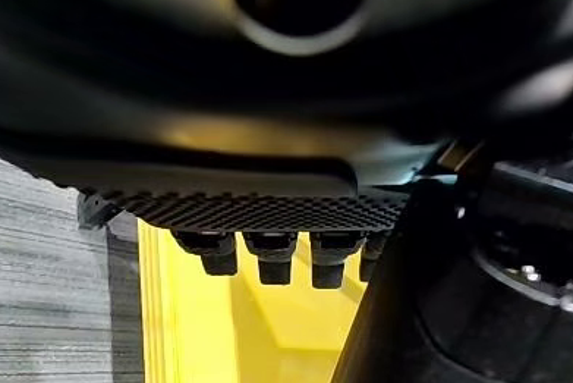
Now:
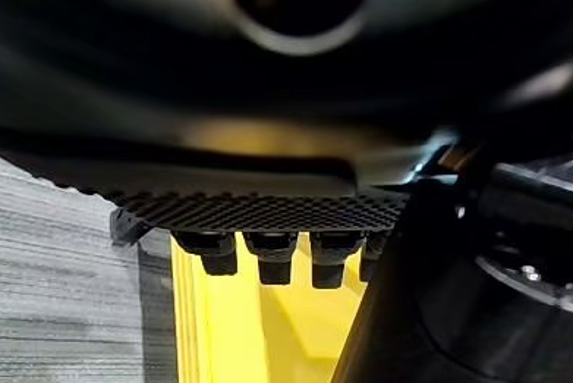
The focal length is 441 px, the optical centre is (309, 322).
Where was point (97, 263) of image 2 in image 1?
[63, 246]
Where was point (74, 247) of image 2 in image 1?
[38, 230]
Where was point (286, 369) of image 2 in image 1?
[256, 359]
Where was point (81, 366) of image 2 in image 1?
[45, 352]
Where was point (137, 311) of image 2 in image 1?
[105, 297]
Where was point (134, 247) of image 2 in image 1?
[102, 230]
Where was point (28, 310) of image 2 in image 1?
out of view
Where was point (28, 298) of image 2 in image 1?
out of view
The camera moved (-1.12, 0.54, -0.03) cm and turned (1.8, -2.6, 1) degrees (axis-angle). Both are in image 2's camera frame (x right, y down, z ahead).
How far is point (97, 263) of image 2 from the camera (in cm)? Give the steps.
Match in image 1: (63, 246)
Lens distortion: small
Corrected for the turn = (63, 246) rotated by (-1.8, 2.6, -1) degrees = (89, 266)
Shift in x = 89 - 97 = -8 px, too small to triangulate
Estimated depth ≈ 60.0 cm
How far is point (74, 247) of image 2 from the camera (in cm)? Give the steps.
Match in image 1: (38, 230)
Lens distortion: small
Corrected for the turn = (38, 230) rotated by (-1.8, 2.6, -1) degrees = (65, 251)
Shift in x = 65 - 74 = -9 px, too small to triangulate
Estimated depth ≈ 57.9 cm
